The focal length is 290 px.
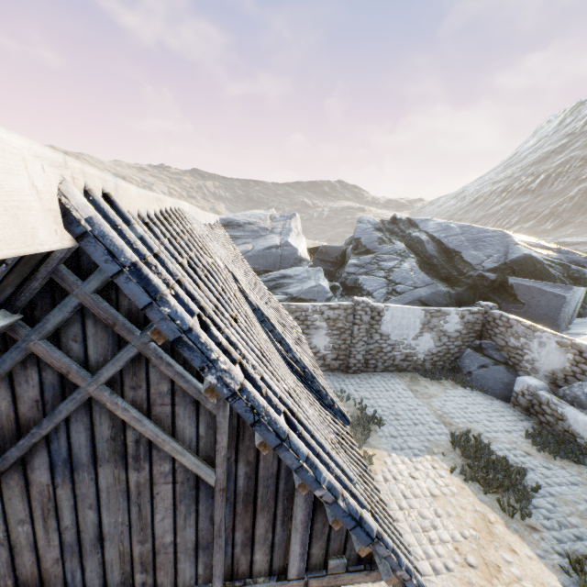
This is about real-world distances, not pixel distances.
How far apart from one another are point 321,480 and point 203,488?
0.94 m

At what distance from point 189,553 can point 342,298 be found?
1586 cm

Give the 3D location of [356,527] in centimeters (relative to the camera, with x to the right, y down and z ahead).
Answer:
(40, 147, 185)

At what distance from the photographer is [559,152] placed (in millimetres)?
78062

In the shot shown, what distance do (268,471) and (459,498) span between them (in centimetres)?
721

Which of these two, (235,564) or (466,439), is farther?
(466,439)

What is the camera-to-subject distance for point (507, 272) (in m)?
15.4

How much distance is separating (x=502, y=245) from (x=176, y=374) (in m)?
19.5

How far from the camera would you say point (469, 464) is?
25.5ft

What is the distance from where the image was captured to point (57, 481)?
1.92 meters

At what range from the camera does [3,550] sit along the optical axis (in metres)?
1.98

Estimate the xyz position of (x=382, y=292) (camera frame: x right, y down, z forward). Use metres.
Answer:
(4.84, -0.08, 16.06)

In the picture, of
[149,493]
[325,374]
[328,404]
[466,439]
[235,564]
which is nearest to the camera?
[149,493]

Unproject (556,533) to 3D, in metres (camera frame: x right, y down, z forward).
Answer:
(5.60, 5.11, 6.26)

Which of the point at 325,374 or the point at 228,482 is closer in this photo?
the point at 228,482

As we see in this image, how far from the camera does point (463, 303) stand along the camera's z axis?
1562 cm

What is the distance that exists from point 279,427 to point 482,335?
47.6 ft

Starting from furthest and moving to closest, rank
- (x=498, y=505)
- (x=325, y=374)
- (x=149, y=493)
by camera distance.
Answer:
(x=325, y=374) > (x=498, y=505) > (x=149, y=493)

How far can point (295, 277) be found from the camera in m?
17.8

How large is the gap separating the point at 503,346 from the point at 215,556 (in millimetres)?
13737

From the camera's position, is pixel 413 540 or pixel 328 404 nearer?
pixel 328 404

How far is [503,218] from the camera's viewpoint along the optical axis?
7319 cm

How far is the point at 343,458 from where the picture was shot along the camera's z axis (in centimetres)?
290
